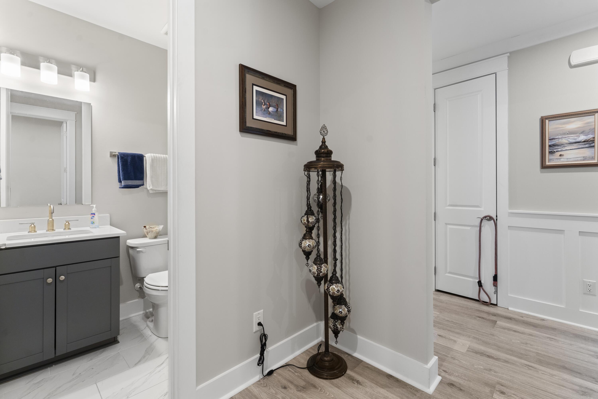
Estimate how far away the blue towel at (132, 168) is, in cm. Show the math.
Edges: (130, 152), (130, 188)
Actual size ~ 33.3 cm
Apparent size = 188 - 152 = 36 px
Focal length ~ 250 px
Depth = focal length * actual size / apparent size = 250 * 33.3 / 36 = 231.2 cm
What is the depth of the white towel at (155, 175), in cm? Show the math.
Edges: (155, 153), (155, 192)
Actual size ~ 39.0 cm
Apparent size = 192 - 153 = 39 px
Depth = focal length * actual size / apparent size = 250 * 39.0 / 39 = 250.0 cm
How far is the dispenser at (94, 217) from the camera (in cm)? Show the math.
Edges: (94, 204), (94, 228)
Actual size ~ 20.9 cm
Apparent size = 228 - 204 = 24 px
Depth = focal length * actual size / apparent size = 250 * 20.9 / 24 = 217.7 cm
